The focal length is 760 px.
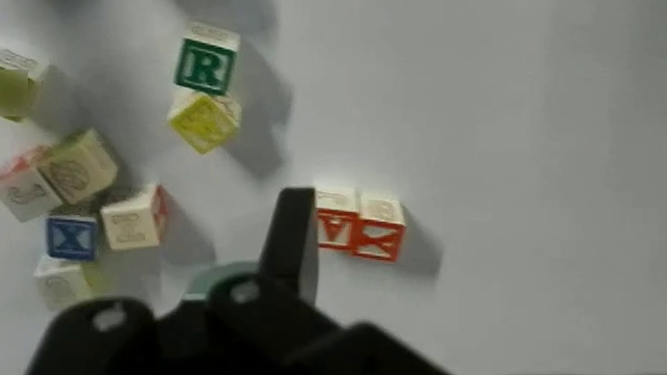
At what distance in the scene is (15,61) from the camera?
0.442 m

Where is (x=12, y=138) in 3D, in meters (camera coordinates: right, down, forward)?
(-0.199, -0.031, 0.488)

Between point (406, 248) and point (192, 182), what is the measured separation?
0.509 feet

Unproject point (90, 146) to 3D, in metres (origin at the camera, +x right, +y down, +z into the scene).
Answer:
(-0.146, -0.025, 0.471)

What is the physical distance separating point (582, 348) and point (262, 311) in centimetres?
53.6

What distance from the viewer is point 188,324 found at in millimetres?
120

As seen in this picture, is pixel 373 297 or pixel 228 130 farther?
pixel 373 297

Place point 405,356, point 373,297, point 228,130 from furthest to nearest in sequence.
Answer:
point 373,297
point 228,130
point 405,356

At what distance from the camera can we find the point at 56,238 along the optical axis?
19.49 inches

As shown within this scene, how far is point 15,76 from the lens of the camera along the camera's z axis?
43.4cm

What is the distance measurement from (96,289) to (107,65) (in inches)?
6.15

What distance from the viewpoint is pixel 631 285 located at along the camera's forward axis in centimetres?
56.6

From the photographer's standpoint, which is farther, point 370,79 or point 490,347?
point 490,347

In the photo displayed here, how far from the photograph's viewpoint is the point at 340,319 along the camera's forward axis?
573 millimetres

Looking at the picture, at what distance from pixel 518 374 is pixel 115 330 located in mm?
546

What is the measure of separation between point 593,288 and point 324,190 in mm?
220

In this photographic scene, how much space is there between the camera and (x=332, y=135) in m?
0.495

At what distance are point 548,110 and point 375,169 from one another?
0.395 ft

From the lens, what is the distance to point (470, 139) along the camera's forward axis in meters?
0.499

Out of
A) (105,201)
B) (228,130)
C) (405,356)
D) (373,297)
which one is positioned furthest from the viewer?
(373,297)

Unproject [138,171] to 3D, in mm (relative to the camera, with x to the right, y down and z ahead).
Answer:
(-126, -11, 504)

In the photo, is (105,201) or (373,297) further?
(373,297)

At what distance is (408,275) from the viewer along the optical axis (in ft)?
1.822
